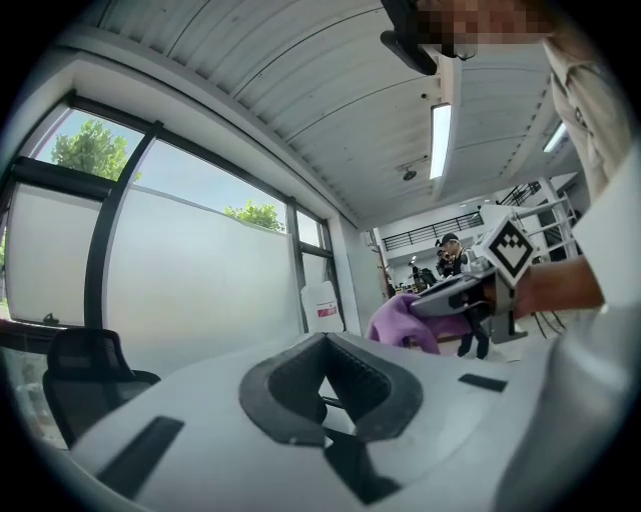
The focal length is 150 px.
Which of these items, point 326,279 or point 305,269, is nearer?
point 305,269

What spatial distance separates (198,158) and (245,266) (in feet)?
3.75

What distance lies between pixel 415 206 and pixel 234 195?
3.56m

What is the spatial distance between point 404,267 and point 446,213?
311.9 centimetres

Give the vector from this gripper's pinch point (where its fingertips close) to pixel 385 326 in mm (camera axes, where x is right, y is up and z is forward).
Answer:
(84, -50, 90)

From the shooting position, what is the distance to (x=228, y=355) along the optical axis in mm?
899

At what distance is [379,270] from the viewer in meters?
2.33

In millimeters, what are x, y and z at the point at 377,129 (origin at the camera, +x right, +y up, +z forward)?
(654, 1517, 1430)

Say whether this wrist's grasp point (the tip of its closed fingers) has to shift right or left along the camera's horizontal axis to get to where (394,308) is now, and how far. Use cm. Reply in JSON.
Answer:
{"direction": "right", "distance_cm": 9.9}

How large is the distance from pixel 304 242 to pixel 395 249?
5476 mm

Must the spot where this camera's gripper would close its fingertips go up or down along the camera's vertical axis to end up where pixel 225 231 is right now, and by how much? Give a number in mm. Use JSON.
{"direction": "up", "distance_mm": 268}

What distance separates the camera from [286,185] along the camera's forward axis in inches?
71.44

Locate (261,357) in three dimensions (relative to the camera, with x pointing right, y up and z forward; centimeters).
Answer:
(-52.4, -88.5, 111.7)

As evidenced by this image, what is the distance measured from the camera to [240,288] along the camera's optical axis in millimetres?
1172

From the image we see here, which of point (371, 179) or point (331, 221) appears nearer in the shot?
point (371, 179)

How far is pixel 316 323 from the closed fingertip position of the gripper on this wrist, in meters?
1.12

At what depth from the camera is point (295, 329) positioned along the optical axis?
1.57 m

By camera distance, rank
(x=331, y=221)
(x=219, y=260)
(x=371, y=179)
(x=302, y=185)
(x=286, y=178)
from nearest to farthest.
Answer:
(x=219, y=260) → (x=286, y=178) → (x=302, y=185) → (x=371, y=179) → (x=331, y=221)

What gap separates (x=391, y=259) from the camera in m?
6.50

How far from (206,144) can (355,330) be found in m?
3.03

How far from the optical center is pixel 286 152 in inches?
58.01

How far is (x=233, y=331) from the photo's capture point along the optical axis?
39.50 inches

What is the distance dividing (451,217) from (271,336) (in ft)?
25.36

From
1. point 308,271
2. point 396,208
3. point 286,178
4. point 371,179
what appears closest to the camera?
point 286,178

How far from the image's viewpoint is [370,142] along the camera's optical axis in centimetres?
162.1

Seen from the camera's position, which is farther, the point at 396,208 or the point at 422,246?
the point at 422,246

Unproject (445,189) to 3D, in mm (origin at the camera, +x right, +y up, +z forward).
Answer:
(2800, 1524, 2715)
